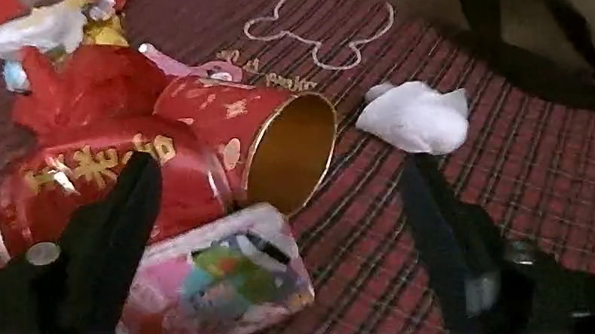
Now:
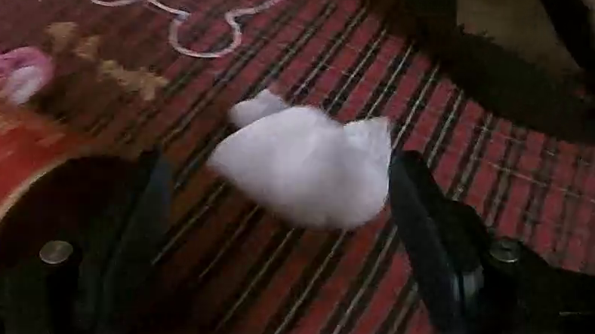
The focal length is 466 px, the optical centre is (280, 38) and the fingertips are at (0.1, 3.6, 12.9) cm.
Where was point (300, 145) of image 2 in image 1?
[414, 102]
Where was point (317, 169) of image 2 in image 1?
[425, 117]
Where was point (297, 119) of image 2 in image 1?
[412, 88]
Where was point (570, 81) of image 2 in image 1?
[579, 71]
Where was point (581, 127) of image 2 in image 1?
[589, 100]
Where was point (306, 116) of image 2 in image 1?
[417, 86]
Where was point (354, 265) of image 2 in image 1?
[451, 178]
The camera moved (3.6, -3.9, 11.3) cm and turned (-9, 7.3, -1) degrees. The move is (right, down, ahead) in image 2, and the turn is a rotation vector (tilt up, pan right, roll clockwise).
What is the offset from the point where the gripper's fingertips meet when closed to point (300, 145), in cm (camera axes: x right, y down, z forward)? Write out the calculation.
Match in image 1: (414, 102)
Lens distortion: small
With the camera's turn undone = (414, 102) rotated by (9, -7.3, 1) degrees = (350, 29)
Disparity in y = 29 - 145 = -116 px
Pixels from centre = 29 - 38 = -9 px
Depth = (focal length * move down - pixels from centre * move ahead) / disparity = (466 * (-3.9) - (-9) * 11.3) / (-116) = (-1817.4 - (-101.7)) / (-116) = -1715.7 / (-116) = 14.8 cm
Right of the camera = (x - centre x) * depth / focal length = (300 - 280) * 14.8 / 466 = 0.6 cm
Down from the camera = (y - centre y) * depth / focal length = (145 - 38) * 14.8 / 466 = 3.4 cm
Offset = (right, down, depth) - fingertips = (0.6, 3.4, 14.8) - (0.1, 3.6, 12.9) = (0.5, -0.2, 1.9) cm
Would closing now pinch that exact spot? no
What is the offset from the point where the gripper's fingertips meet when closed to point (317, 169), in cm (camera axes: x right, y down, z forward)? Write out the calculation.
Match in image 1: (425, 117)
Lens distortion: small
With the camera's turn undone = (425, 117) rotated by (9, -7.3, 1) degrees = (360, 44)
Disparity in y = 44 - 169 = -125 px
Pixels from centre = 44 - 38 = 6 px
Depth = (focal length * move down - pixels from centre * move ahead) / disparity = (466 * (-3.9) - 6 * 11.3) / (-125) = (-1817.4 - 67.8) / (-125) = -1885.2 / (-125) = 15.1 cm
Right of the camera ≈ 1.2 cm
Down from the camera ≈ 4.4 cm
Offset = (right, down, depth) - fingertips = (1.2, 4.4, 15.1) - (0.1, 3.6, 12.9) = (1.1, 0.8, 2.2) cm
Would closing now pinch that exact spot? no
